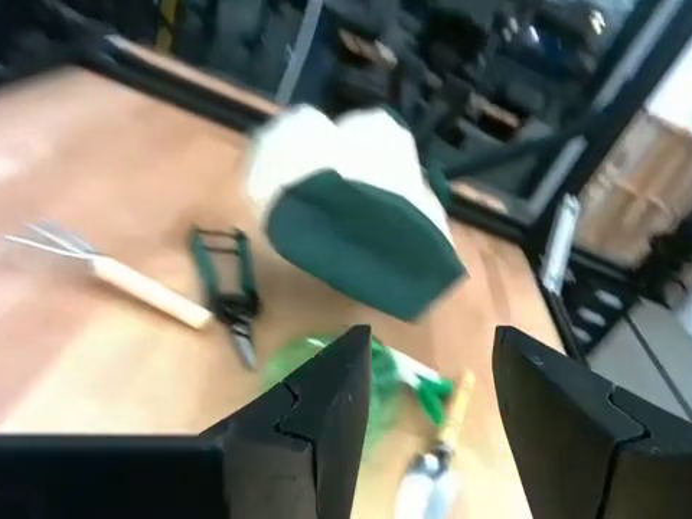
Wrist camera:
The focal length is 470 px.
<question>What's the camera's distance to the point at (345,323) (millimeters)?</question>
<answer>The camera sees the point at (345,323) at a depth of 450 mm.</answer>
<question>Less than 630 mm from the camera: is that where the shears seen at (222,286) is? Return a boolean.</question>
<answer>True</answer>
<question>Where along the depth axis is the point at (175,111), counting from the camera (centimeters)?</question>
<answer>Measured from the camera, the point at (175,111) is 68.0 cm away.</answer>
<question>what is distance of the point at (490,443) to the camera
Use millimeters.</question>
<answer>The camera is separated from the point at (490,443) by 391 mm.</answer>
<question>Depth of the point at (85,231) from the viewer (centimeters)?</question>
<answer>The camera sees the point at (85,231) at a depth of 42.3 cm.</answer>
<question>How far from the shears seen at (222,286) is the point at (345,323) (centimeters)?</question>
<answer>The point at (345,323) and the shears seen at (222,286) sit about 11.8 cm from each other.</answer>
